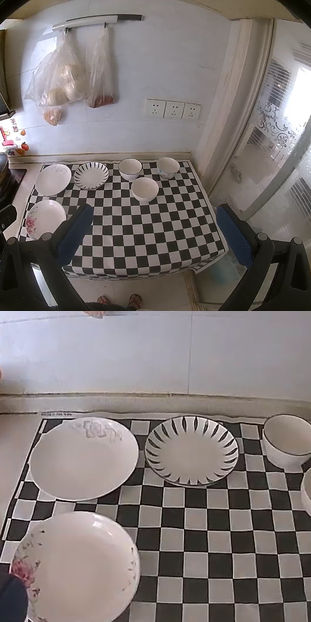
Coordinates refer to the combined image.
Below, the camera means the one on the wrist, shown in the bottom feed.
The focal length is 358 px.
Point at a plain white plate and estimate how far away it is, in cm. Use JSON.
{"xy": [83, 459], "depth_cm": 60.8}
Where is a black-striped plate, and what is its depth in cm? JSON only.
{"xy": [192, 450], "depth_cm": 62.4}
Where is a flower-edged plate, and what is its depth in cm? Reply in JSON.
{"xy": [77, 571], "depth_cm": 46.6}
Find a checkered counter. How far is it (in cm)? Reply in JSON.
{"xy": [228, 600], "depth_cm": 45.2}
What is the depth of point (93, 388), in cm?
66.7
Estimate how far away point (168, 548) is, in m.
0.501
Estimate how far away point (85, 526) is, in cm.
49.7
